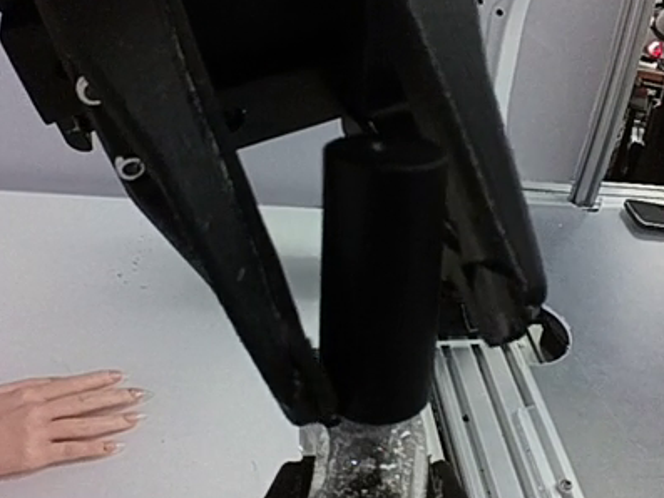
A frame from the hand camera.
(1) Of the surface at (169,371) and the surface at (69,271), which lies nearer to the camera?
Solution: The surface at (169,371) is closer.
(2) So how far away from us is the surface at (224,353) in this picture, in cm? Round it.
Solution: The depth is 50cm.
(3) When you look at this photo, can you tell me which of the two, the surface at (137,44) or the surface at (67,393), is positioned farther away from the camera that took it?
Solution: That's the surface at (67,393).
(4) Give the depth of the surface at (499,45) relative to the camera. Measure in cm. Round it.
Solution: Maybe 41cm.
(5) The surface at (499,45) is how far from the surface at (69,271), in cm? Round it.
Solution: Around 48cm, point to point.
